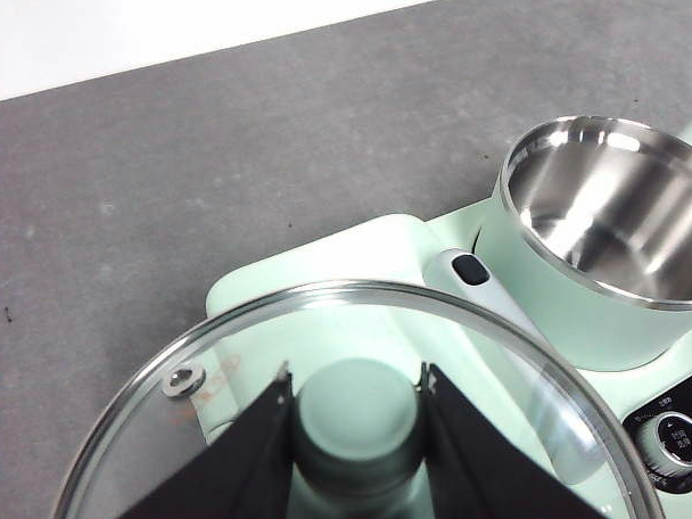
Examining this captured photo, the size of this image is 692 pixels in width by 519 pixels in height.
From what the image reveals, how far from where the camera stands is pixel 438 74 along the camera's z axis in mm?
624

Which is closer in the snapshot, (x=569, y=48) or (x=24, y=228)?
(x=24, y=228)

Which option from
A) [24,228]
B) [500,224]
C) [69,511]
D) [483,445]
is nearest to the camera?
[483,445]

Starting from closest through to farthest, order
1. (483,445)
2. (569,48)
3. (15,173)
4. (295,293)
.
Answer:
(483,445) → (295,293) → (15,173) → (569,48)

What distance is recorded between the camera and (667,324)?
0.954ft

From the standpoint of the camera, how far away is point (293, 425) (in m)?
0.11

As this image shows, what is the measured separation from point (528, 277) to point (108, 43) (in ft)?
1.66

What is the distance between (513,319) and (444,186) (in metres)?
0.26

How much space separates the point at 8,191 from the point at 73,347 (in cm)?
18.6

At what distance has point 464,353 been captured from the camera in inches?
7.26

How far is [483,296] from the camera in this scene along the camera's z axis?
11.29 inches

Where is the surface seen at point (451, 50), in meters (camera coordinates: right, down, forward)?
(0.133, -0.265, 0.656)

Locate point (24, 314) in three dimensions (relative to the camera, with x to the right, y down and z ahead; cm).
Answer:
(-24.7, 4.3, 40.6)

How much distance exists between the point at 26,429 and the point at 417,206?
0.36 metres

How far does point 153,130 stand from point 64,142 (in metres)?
0.08

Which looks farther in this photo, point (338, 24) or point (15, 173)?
point (338, 24)

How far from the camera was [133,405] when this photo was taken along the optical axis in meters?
0.16

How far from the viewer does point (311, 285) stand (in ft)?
0.63

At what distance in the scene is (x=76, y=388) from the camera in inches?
14.70

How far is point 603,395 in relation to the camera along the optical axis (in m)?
0.33

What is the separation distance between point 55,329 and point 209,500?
384 millimetres

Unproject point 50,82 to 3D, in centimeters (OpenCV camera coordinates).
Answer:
(-31.6, -19.0, 56.5)

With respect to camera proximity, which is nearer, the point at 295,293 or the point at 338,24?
the point at 295,293
